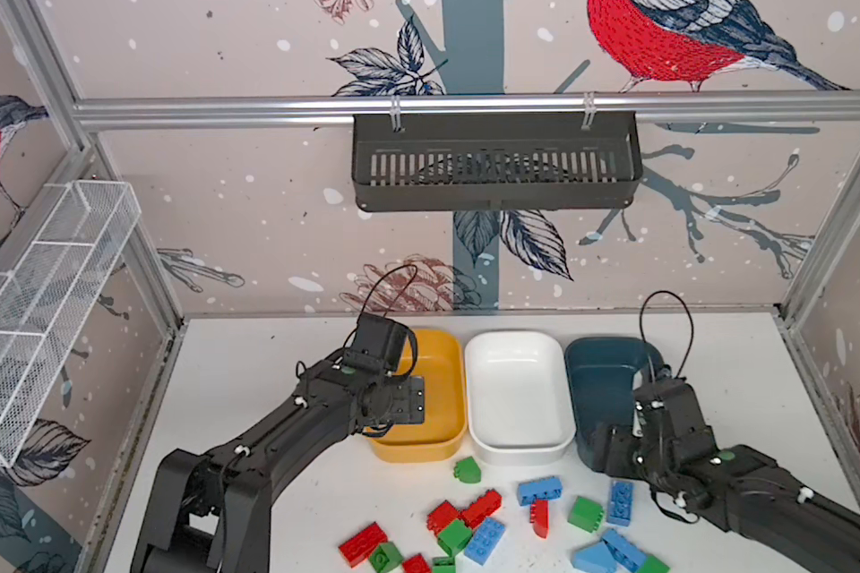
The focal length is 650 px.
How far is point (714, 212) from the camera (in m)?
1.12
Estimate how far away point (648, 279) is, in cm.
123.4
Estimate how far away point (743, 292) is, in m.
1.25
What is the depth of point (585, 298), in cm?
126.4
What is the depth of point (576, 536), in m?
0.95
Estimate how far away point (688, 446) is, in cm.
68.5
